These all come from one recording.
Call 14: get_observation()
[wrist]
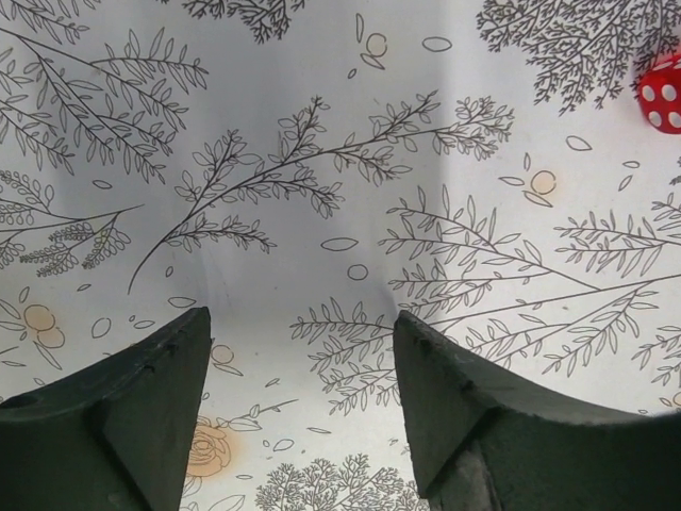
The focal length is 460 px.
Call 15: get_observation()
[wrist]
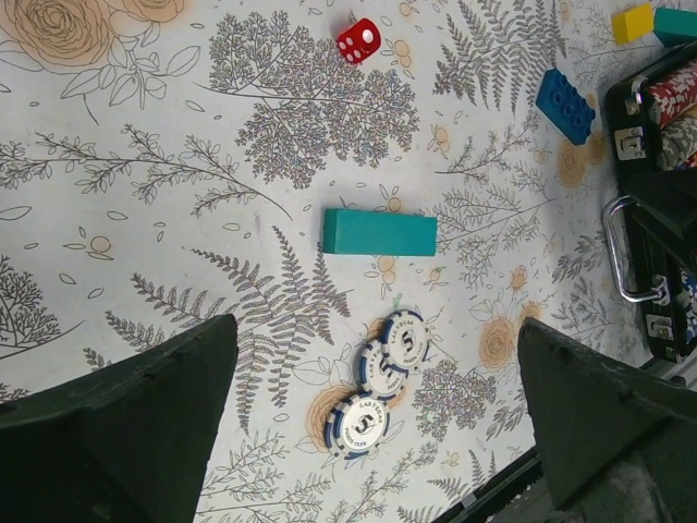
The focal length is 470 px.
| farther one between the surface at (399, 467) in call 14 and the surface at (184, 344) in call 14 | the surface at (399, 467) in call 14 |
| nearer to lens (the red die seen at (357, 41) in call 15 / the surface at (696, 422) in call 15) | the surface at (696, 422) in call 15 |
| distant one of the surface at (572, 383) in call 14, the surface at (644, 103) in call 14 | the surface at (572, 383) in call 14 |
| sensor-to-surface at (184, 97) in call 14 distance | 129 millimeters |
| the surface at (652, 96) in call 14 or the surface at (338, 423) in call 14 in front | the surface at (652, 96) in call 14 |
